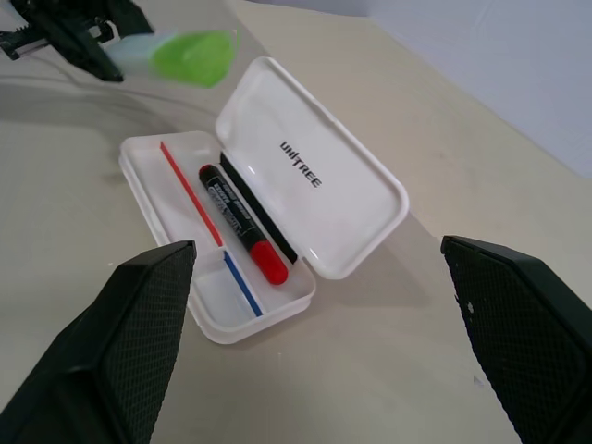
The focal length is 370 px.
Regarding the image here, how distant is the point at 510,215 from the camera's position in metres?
0.470

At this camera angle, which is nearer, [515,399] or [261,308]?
[515,399]

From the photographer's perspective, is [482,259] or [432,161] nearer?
[482,259]

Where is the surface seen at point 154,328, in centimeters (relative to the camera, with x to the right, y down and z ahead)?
(-2.7, 2.1, 7.3)

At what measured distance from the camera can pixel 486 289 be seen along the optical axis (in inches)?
3.17

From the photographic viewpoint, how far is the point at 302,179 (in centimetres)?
29.2

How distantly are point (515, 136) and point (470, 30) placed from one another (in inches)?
9.49

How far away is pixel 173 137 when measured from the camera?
0.333 m

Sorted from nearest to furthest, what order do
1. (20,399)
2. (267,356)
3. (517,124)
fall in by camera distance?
(20,399) → (267,356) → (517,124)

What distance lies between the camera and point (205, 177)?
1.032 ft

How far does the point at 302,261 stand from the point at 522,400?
0.219m

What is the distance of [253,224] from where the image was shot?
29.3 cm

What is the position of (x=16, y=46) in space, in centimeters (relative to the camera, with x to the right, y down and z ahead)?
(-19.5, -12.4, 25.5)

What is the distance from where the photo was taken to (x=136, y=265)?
0.074 metres

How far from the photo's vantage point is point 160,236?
0.267 meters

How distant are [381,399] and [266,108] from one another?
0.792ft

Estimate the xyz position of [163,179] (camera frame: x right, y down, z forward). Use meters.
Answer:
(-0.108, -0.036, 0.308)

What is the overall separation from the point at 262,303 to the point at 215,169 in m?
0.125

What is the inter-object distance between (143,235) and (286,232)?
0.108m

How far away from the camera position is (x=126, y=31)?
0.271m

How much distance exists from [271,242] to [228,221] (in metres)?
0.039

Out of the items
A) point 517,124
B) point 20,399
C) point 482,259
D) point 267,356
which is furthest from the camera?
point 517,124

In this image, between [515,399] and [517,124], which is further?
[517,124]
